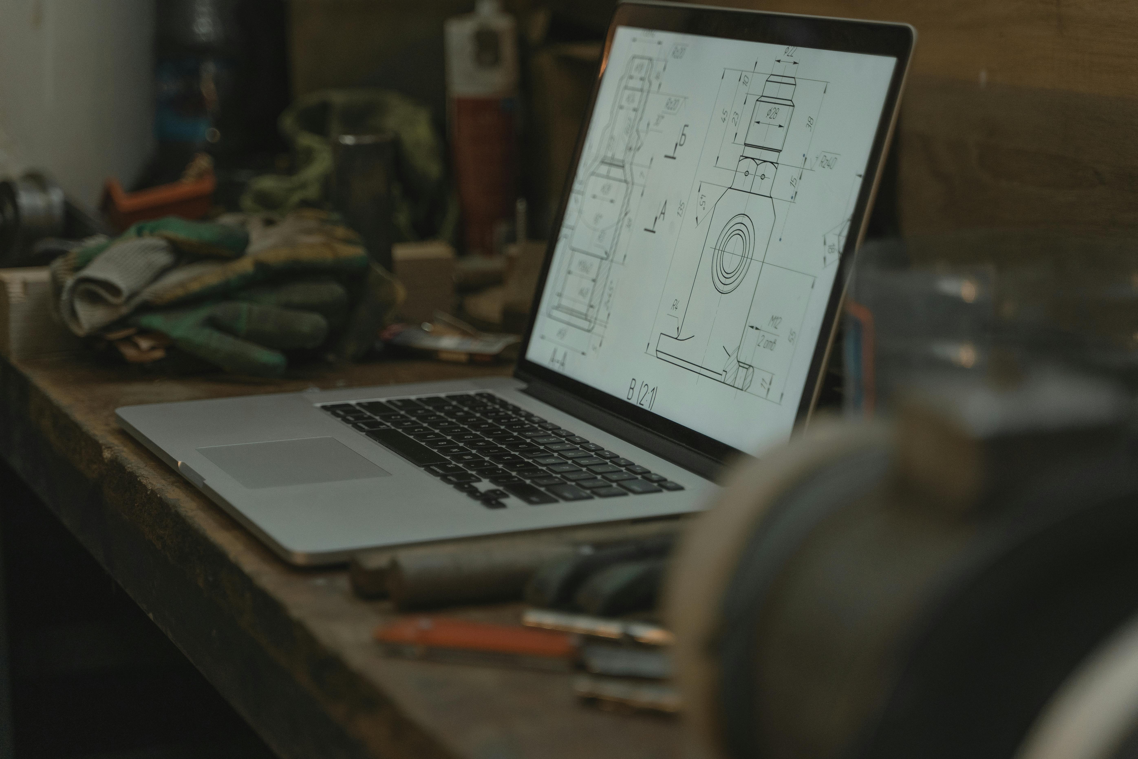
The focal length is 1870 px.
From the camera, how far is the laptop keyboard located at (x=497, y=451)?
Approximately 99.2 cm.
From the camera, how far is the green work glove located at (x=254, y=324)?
Approximately 117.7 cm.
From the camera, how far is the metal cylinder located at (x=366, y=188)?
Approximately 134.5 cm.
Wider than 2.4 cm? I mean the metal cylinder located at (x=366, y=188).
Yes
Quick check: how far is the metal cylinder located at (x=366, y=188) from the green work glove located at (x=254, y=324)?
Straight line: 20.4 cm.
